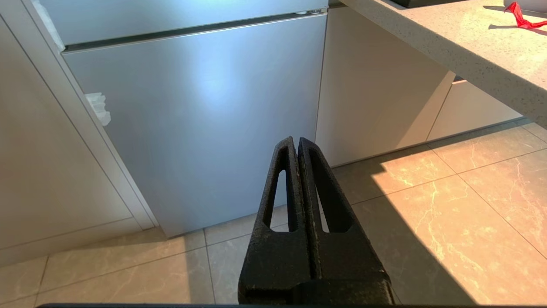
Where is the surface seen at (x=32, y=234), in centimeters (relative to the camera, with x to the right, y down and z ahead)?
(-87.3, 29.3, 102.7)

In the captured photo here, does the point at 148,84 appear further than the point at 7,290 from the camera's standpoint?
No

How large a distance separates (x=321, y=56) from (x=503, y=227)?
3.409ft

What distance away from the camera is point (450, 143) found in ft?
4.91

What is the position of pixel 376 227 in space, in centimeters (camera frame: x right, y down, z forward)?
(42.0, 29.9, 116.7)

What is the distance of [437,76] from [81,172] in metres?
1.30

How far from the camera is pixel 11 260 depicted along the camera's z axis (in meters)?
1.08

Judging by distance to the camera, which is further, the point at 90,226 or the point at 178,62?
the point at 90,226

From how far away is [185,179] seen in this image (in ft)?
3.12

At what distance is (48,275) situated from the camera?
1.07 m

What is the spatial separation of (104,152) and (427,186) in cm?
131.4

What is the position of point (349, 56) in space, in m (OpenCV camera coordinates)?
(0.242, -0.308, 0.903)

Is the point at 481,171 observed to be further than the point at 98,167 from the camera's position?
Yes

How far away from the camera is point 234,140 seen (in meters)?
0.90

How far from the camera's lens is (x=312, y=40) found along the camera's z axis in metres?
0.76

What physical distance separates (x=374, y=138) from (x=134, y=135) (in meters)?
0.93

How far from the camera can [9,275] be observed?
42.09 inches

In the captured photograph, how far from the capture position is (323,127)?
1087 millimetres

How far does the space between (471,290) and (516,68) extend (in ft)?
2.99

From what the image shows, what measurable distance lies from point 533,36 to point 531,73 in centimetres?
13.4

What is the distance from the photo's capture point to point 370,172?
1378 mm
